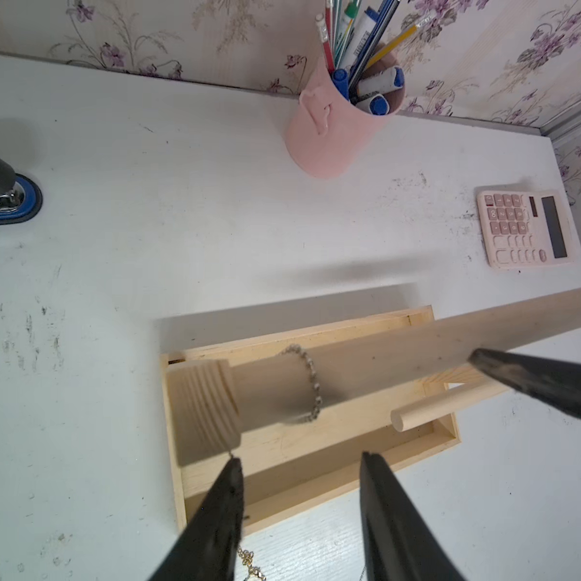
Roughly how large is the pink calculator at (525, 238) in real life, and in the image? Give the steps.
Real size ~ 11.6 cm
Endpoints: (521, 192), (528, 267)
Size in pixels = sqrt((528 - 521)**2 + (267 - 192)**2) = 75 px
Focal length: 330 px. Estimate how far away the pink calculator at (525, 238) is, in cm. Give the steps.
Depth = focal length * real size / size in pixels = 330 * 11.6 / 75 = 51.0 cm
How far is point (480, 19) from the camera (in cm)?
40.5
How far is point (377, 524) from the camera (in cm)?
8.0
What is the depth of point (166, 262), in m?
0.32
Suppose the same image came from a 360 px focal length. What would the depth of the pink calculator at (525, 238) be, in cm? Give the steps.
Depth = focal length * real size / size in pixels = 360 * 11.6 / 75 = 55.7 cm
